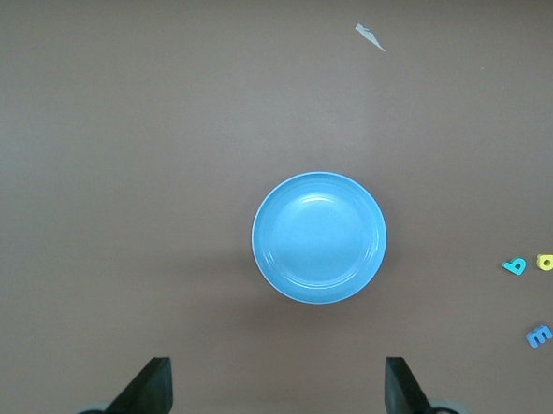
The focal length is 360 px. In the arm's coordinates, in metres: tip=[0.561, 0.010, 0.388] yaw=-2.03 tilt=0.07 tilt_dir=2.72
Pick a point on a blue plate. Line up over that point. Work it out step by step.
Blue plate: pixel (319, 233)
Spot straight below the gripper: (294, 229)
Gap right in the image ≈ 0.037 m
Gap up in the image ≈ -0.006 m
Image right, in the arm's axes = (cos(yaw), sin(yaw)) = (cos(-2.03), sin(-2.03)) = (-0.443, -0.896)
Image up, in the arm's axes = (-sin(yaw), cos(yaw)) = (0.896, -0.443)
Move = gap right * image right + gap up * image up = 0.037 * (-0.443, -0.896) + (-0.006) * (0.896, -0.443) = (-0.022, -0.030) m
New position = tip + move = (0.561, 0.010) + (-0.022, -0.030) = (0.539, -0.020) m
Distance to move = sqrt((-0.022)^2 + (-0.030)^2) = 0.037 m
Lined up to begin with (within 0.02 m)? 0.037 >= 0.02, so no
